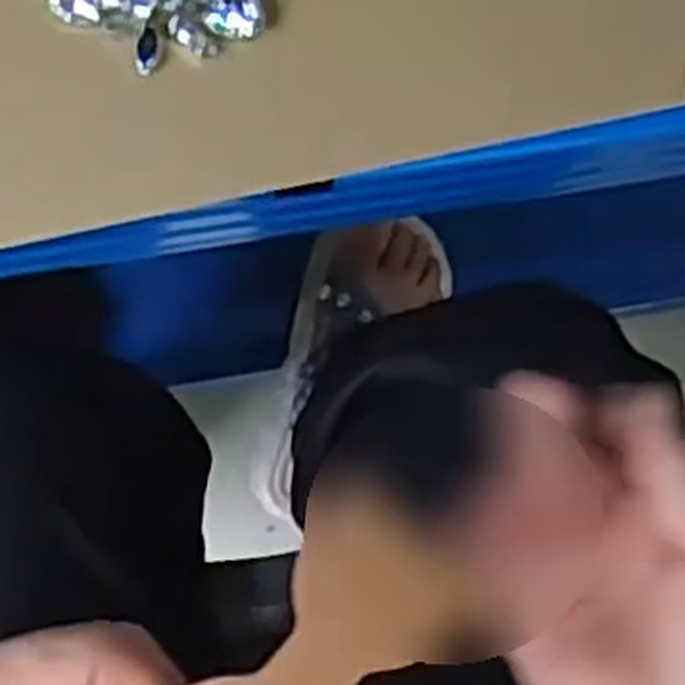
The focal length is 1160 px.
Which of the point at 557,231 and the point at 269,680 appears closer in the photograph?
the point at 269,680

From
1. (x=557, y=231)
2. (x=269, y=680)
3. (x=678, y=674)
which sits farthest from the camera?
(x=557, y=231)

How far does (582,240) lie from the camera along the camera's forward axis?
2.764 feet

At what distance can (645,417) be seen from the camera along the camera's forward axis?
322 mm

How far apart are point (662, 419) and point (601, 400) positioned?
0.018 metres

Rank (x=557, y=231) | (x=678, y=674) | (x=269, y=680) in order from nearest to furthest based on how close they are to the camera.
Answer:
(x=269, y=680) < (x=678, y=674) < (x=557, y=231)

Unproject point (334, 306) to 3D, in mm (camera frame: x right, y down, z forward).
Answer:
(-5, -25, 797)

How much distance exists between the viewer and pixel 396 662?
0.853 ft

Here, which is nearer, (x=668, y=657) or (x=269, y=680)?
(x=269, y=680)

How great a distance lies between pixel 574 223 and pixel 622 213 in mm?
43

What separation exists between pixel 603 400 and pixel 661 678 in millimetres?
78

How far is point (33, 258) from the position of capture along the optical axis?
326mm

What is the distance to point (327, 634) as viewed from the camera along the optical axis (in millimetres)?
256

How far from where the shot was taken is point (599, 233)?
0.848m

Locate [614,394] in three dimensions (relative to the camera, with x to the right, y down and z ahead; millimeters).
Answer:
(77, 15, 327)

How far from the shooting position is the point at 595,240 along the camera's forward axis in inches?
33.37

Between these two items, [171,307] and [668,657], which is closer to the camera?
[668,657]

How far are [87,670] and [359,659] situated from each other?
6.1 centimetres

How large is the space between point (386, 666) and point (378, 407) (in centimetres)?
21.2

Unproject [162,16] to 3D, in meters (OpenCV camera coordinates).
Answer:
(-0.049, -0.089, 0.325)

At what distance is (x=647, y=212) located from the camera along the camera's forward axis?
2.802ft

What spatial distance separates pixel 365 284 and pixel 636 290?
232 mm

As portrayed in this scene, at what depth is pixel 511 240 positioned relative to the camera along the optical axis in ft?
2.740
